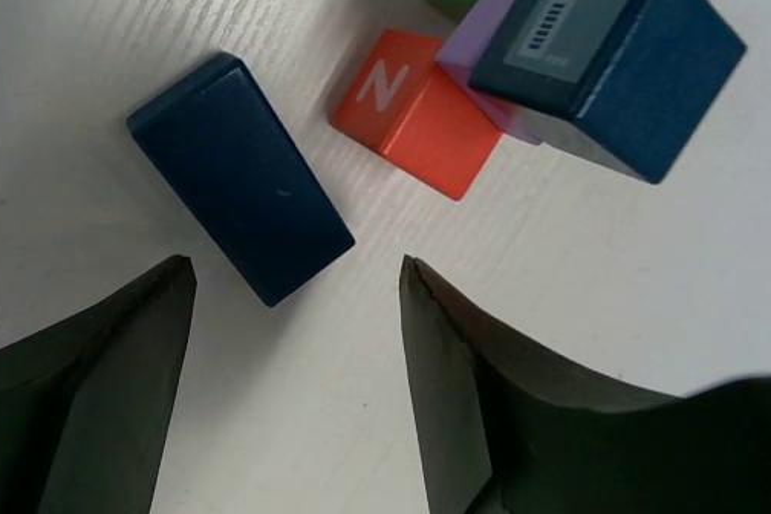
Question: Please say whether the blue brick at (x=213, y=133) appears left or right of the red-orange block at (x=403, y=107) in the photo.
Answer: Left

Question: Would a 40 millimeters forward shift leave the gripper's fingertips short of the red-orange block at (x=403, y=107)?
Answer: No

